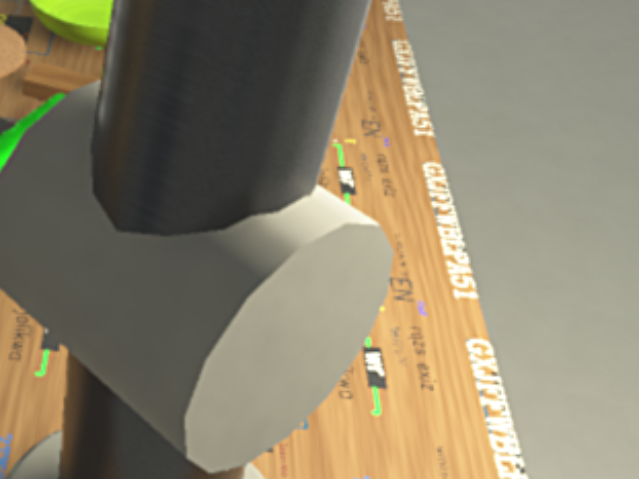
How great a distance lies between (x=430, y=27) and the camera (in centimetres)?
278.5

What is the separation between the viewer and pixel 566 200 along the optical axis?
229.1 centimetres

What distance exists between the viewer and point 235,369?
0.359 metres

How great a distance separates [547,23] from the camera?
290.3 centimetres

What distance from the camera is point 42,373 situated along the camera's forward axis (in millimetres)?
601
